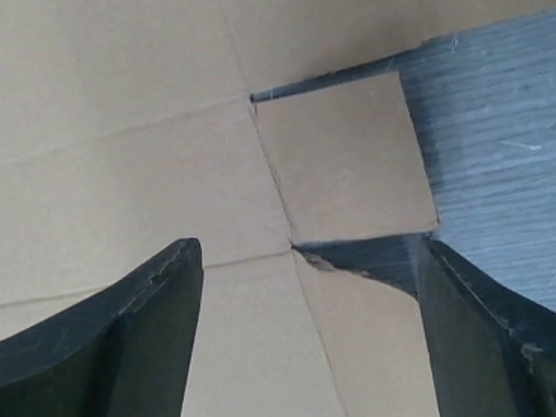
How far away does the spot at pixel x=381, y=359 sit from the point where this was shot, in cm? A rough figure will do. approximately 23 centimetres
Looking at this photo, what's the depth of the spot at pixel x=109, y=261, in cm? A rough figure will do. approximately 25 centimetres
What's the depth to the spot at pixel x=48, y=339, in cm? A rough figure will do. approximately 9 centimetres
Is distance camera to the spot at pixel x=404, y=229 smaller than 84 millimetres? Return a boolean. false
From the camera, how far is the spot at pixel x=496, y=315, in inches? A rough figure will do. approximately 4 inches
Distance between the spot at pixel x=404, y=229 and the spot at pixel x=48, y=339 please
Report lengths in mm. approximately 145 millimetres
